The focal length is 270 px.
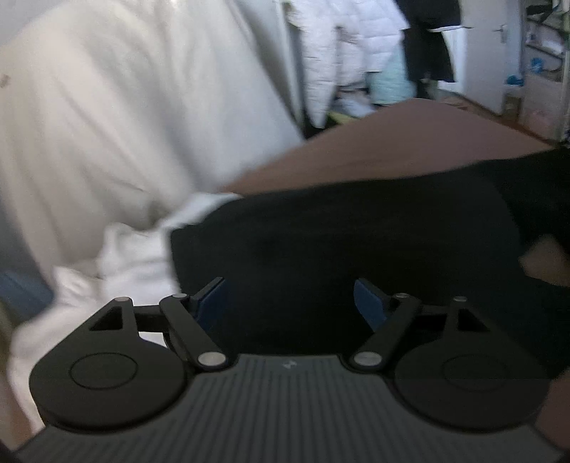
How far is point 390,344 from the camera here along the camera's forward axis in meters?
0.067

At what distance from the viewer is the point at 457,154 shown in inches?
15.62

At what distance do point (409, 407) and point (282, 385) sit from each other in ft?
0.099

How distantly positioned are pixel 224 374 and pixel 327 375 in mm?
25

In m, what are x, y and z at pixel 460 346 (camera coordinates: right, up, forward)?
(0.049, -0.033, 0.060)

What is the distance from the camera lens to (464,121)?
47.3 cm

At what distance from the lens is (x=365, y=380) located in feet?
0.182

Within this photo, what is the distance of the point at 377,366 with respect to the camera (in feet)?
0.193

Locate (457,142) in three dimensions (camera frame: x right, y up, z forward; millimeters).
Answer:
(326, 173, 420)

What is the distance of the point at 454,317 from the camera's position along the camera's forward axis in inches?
3.02

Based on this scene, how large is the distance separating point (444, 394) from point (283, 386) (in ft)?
0.127

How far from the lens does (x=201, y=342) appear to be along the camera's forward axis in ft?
0.225

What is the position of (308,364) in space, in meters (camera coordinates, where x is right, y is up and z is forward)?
(0.005, -0.034, 0.062)

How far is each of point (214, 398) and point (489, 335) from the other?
80 millimetres

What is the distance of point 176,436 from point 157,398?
0.039ft

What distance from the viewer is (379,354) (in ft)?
0.208

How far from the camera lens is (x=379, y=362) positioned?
6.0 centimetres

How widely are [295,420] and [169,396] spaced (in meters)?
0.029
